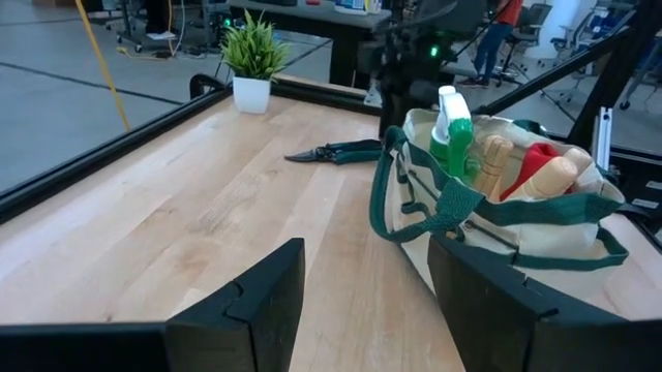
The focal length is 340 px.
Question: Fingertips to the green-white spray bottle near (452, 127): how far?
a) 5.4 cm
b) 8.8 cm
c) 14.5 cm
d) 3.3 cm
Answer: c

